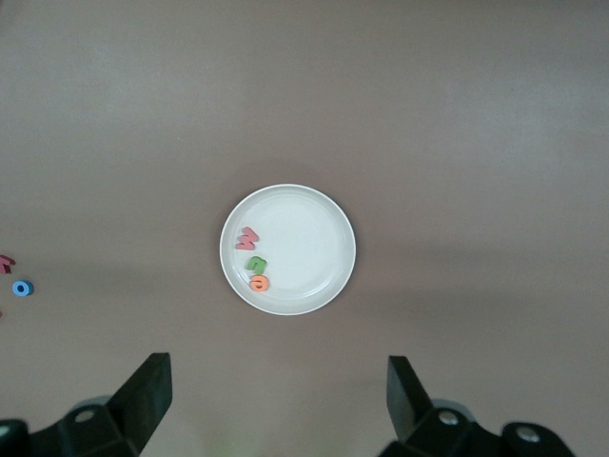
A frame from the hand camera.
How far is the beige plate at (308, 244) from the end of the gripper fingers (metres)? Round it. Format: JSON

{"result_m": 0.40}

